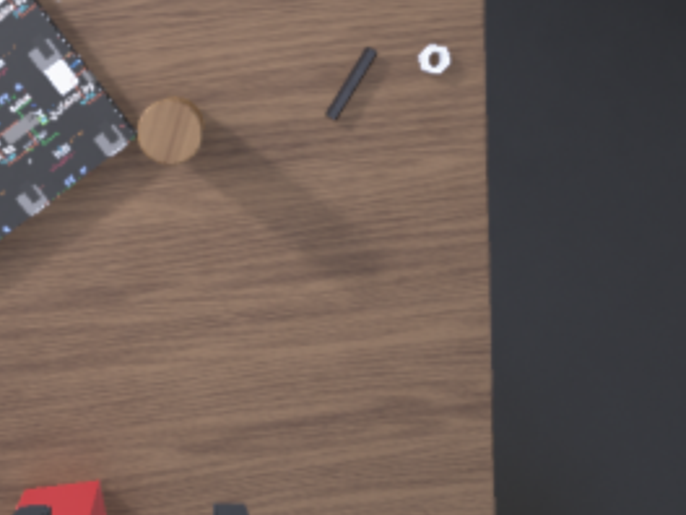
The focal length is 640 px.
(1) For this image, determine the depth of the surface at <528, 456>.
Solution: The camera is 156.3 cm from the surface at <528, 456>.
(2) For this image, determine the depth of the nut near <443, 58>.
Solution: The camera is 34.9 cm from the nut near <443, 58>.
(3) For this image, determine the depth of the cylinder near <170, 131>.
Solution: The camera is 27.2 cm from the cylinder near <170, 131>.
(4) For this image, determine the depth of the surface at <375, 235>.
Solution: The camera is 37.1 cm from the surface at <375, 235>.
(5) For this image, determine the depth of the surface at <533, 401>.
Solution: The camera is 152.7 cm from the surface at <533, 401>.
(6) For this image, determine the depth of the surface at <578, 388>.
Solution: The camera is 154.0 cm from the surface at <578, 388>.
